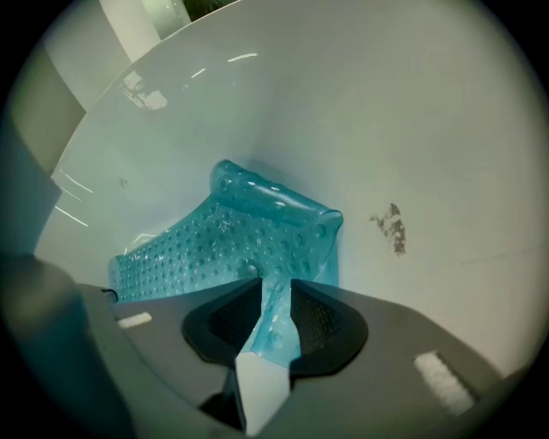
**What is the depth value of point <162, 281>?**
Somewhere near 303 millimeters.

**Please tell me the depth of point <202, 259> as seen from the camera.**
Estimated at 290 millimeters.

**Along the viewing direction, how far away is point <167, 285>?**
294 millimeters.

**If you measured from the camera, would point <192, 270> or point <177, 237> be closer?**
Point <192, 270>, it seems.

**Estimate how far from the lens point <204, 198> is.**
About 307 millimeters from the camera.

